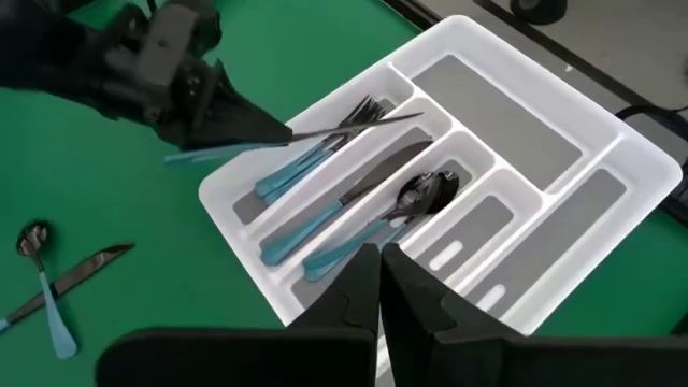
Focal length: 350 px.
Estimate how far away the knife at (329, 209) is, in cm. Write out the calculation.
True size ≈ 21.3 cm
Edge pixels: (264, 261), (414, 143)
Size in the image = √((414 − 264)² + (261 − 143)²) = 191 px
Depth = focal length × true size ÷ size in the image = 350 × 21.3 ÷ 191 = 39.0 cm
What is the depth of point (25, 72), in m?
0.229
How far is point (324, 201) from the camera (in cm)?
39.0
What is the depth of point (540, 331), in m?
0.322
